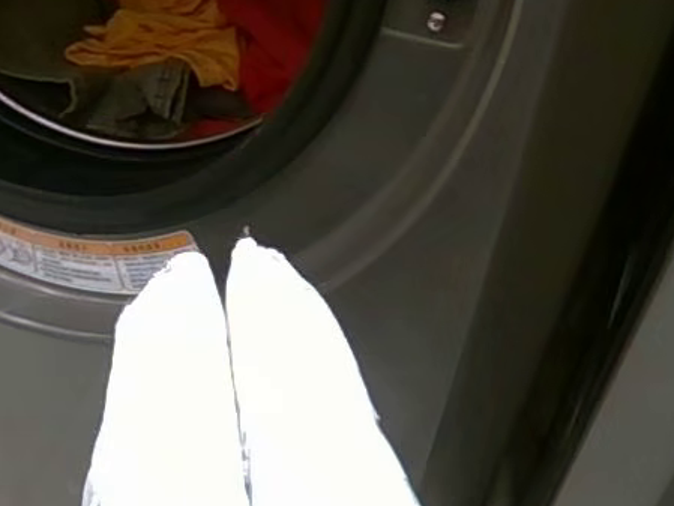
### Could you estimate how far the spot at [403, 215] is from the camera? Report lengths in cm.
49.7 centimetres

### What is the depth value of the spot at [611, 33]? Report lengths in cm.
42.7 centimetres

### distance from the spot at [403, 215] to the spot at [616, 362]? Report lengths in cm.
12.8 centimetres

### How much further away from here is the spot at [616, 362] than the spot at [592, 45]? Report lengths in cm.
8.4 centimetres

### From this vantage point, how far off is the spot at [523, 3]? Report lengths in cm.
42.1 centimetres

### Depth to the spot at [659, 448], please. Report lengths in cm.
51.5 centimetres

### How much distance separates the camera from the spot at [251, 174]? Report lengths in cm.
53.1 centimetres

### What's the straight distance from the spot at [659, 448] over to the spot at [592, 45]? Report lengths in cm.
20.8 centimetres

